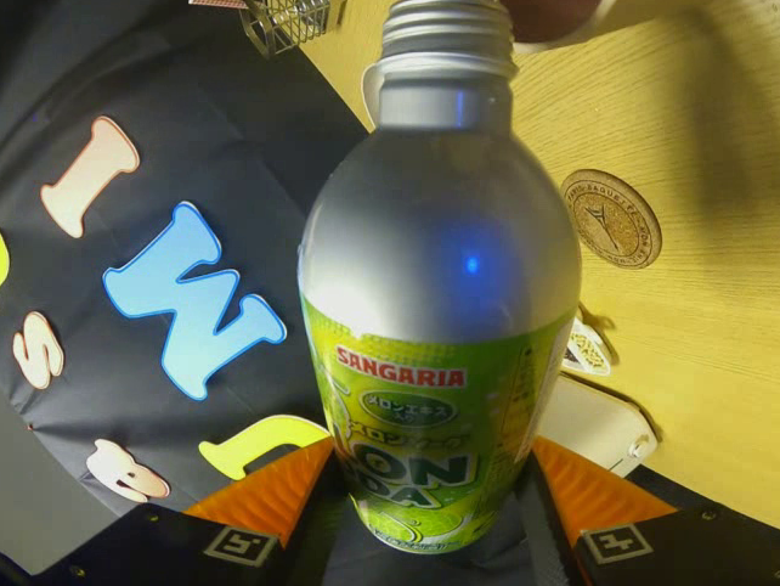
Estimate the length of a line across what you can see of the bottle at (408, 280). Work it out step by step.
Actual span: about 6.0 cm
Endpoints: (303, 302), (579, 246)
Apparent span = sqrt((579 - 303)^2 + (302 - 246)^2) = 282 px
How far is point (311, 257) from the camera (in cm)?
7.9
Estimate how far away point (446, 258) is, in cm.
6.8
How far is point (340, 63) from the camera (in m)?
0.507
